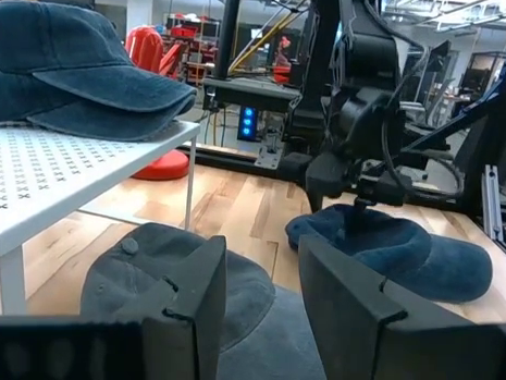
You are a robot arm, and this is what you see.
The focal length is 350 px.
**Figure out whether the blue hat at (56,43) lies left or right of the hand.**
left

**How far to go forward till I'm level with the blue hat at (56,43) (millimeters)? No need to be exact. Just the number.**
256

